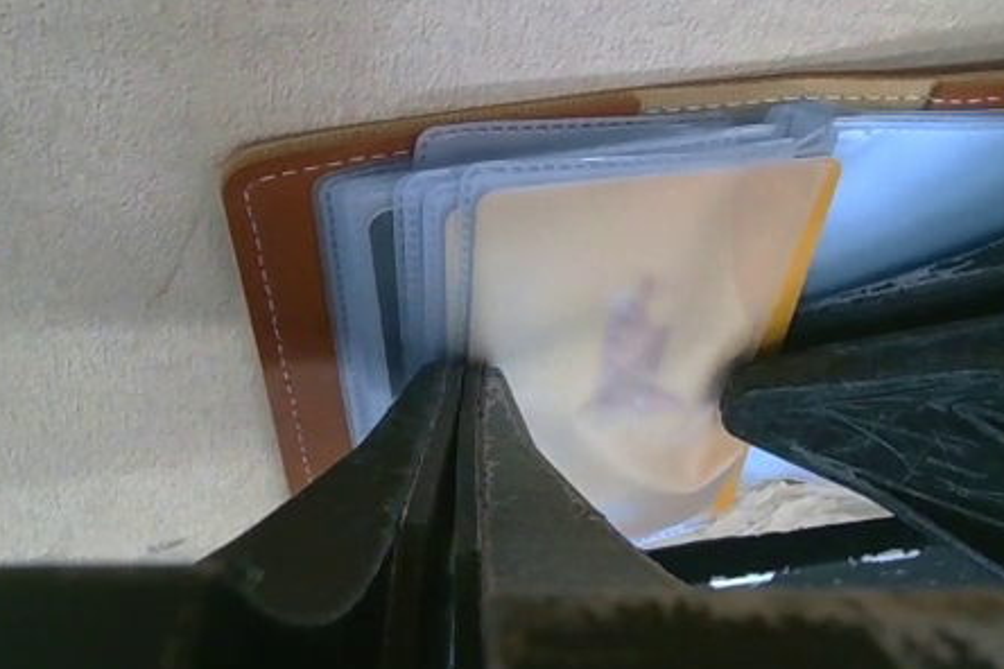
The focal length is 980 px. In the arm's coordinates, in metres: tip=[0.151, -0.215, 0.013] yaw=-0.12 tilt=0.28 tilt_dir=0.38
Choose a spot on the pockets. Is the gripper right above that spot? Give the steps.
Pockets: pixel (390, 270)
Going straight down, the gripper lands at: (445, 318)
Error right in the picture ≈ -0.009 m
Error up in the picture ≈ 0.023 m
Picture right, in the arm's axes = (cos(yaw), sin(yaw)) = (cos(-0.12), sin(-0.12)) = (0.993, -0.120)
Picture up, in the arm's axes = (-sin(yaw), cos(yaw)) = (0.120, 0.993)
Move = error right · picture right + error up · picture up = -0.009 · (0.993, -0.120) + 0.023 · (0.120, 0.993) = (-0.006, 0.024) m
New position = tip + move = (0.151, -0.215) + (-0.006, 0.024) = (0.145, -0.191) m
Length of the move = √((-0.006)² + 0.024²) = 0.025 m
Lined up (within 0.02 m)? 0.025 ≥ 0.02, so no
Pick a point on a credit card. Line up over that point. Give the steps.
Credit card: pixel (627, 315)
Going straight down, the gripper lands at: (445, 318)
Error right in the picture ≈ 0.026 m
Error up in the picture ≈ 0.007 m
Picture right, in the arm's axes = (cos(yaw), sin(yaw)) = (cos(-0.12), sin(-0.12)) = (0.993, -0.120)
Picture up, in the arm's axes = (-sin(yaw), cos(yaw)) = (0.120, 0.993)
Move = error right · picture right + error up · picture up = 0.026 · (0.993, -0.120) + 0.007 · (0.120, 0.993) = (0.027, 0.004) m
New position = tip + move = (0.151, -0.215) + (0.027, 0.004) = (0.178, -0.211) m
Length of the move = √(0.027² + 0.004²) = 0.027 m
Lined up to begin with (within 0.02 m)? 0.027 ≥ 0.02, so no
